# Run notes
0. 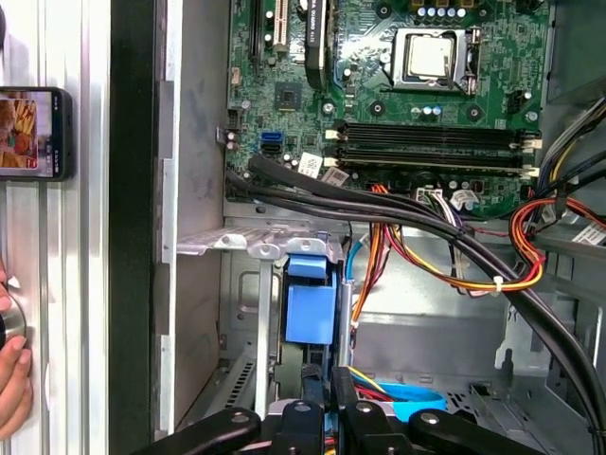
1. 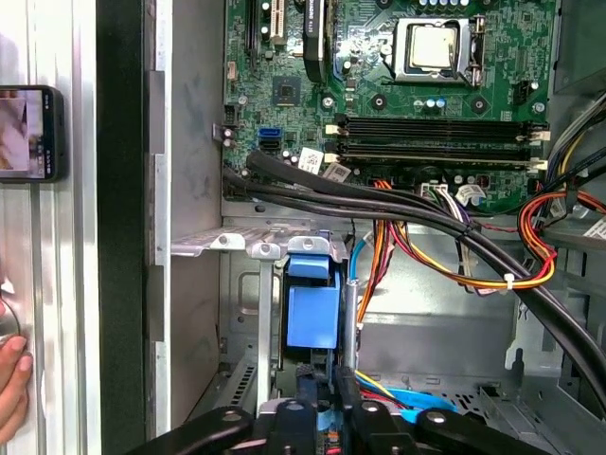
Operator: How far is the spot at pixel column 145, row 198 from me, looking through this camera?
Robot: 144 millimeters
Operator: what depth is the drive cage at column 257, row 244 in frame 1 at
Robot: 157 millimeters
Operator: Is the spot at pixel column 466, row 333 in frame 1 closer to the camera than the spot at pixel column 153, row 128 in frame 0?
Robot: no
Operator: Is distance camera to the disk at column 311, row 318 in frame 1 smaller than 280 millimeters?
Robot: yes
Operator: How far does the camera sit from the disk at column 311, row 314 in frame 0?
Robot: 168 millimeters
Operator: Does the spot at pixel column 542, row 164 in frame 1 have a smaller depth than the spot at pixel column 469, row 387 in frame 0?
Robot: yes
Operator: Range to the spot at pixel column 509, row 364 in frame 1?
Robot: 251 millimeters
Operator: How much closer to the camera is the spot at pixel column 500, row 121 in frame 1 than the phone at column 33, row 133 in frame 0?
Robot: 45 millimeters
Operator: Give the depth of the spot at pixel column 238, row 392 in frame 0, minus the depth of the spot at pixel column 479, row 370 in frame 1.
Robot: -50 millimeters
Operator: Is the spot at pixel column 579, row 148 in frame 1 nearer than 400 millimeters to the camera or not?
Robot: yes
